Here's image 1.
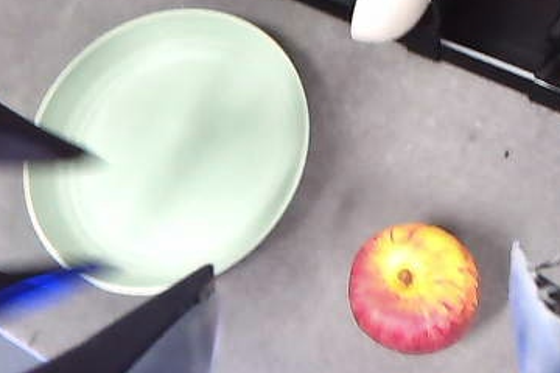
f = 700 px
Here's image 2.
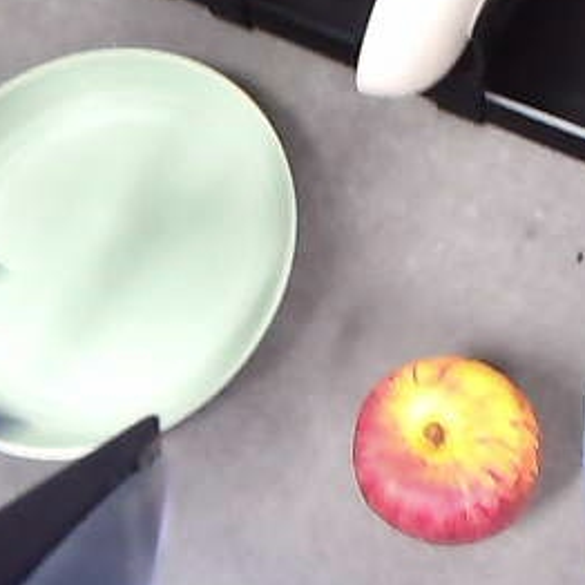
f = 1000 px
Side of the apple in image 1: right.
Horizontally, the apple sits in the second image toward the right.
